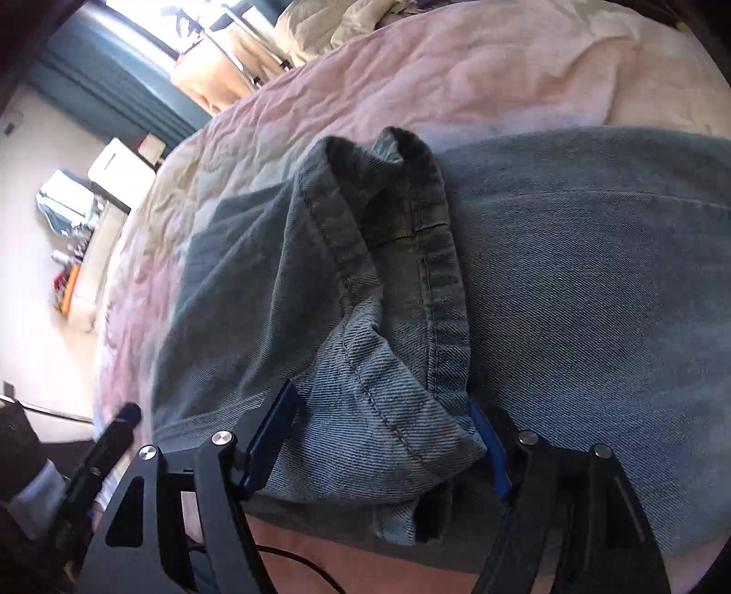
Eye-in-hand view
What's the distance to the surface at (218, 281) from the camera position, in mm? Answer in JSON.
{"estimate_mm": 144}
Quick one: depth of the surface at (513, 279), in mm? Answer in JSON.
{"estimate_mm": 117}
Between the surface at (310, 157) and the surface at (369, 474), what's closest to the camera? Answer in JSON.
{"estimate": "surface at (369, 474)"}
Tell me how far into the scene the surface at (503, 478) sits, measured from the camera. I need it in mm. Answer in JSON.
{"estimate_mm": 59}
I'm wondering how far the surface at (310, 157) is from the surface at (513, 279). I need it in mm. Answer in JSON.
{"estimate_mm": 106}
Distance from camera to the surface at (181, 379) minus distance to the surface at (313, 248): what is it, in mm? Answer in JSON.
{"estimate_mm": 35}
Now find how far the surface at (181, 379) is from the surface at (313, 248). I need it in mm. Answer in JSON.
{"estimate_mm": 127}
